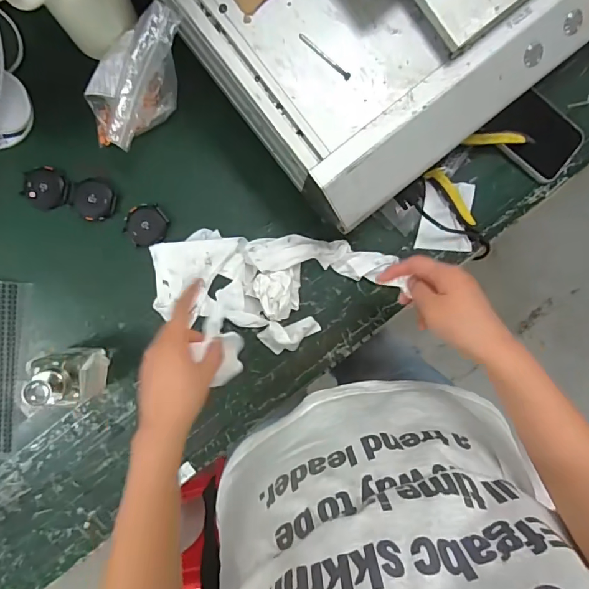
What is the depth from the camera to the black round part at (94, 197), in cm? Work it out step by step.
Edges: (71, 199), (116, 199)
Real span parallel to the image plane ≈ 5.5 cm
Span in the image = 116 - 71 = 45 px
Focal length ≈ 430 px
Depth = focal length * real span / span in the image = 430 * 5.5 / 45 = 52.6 cm
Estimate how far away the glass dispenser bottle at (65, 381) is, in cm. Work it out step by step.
Edges: (23, 385), (107, 379)
Real span parallel to the image plane ≈ 9.5 cm
Span in the image = sqrt((107 - 23)^2 + (385 - 379)^2) = 84 px
Depth = focal length * real span / span in the image = 430 * 9.5 / 84 = 48.6 cm
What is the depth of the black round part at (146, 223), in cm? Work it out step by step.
Edges: (124, 225), (169, 225)
Real span parallel to the image plane ≈ 5.6 cm
Span in the image = 169 - 124 = 45 px
Depth = focal length * real span / span in the image = 430 * 5.6 / 45 = 53.5 cm
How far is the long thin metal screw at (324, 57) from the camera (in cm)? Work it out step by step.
Edges: (299, 33), (349, 78)
Real span parallel to the image plane ≈ 6.2 cm
Span in the image = sqrt((349 - 299)^2 + (78 - 33)^2) = 67 px
Depth = focal length * real span / span in the image = 430 * 6.2 / 67 = 39.8 cm
